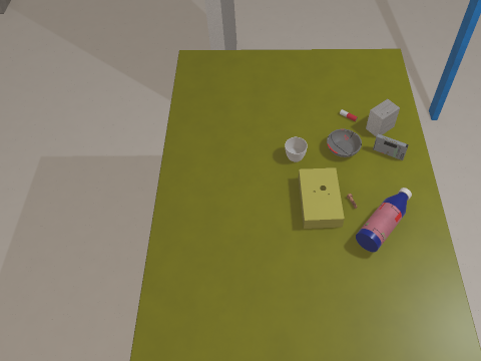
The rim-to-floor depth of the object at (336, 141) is 0.024 meters.
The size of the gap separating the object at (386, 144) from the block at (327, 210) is 0.140 meters.
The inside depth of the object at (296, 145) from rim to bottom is 0.036 meters.
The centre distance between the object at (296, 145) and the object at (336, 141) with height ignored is 0.129 meters.
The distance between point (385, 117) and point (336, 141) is 0.140 meters.
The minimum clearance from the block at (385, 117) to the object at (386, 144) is 0.034 meters.
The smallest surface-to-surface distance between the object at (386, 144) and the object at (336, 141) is 0.033 meters.
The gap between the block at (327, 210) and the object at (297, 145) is 0.044 meters.
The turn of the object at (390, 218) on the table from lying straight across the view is 49°.
